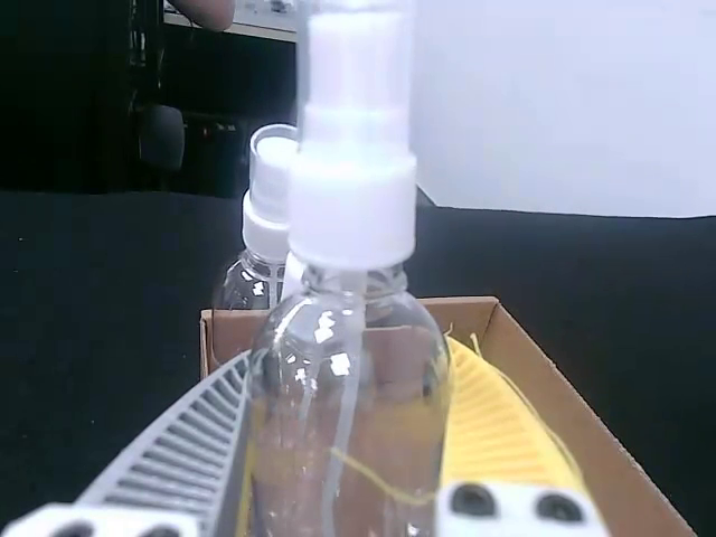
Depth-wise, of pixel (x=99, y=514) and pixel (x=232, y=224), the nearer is pixel (x=99, y=514).
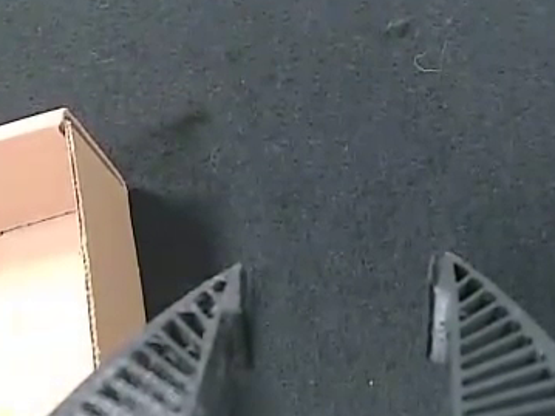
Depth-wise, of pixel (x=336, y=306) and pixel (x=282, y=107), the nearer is pixel (x=336, y=306).
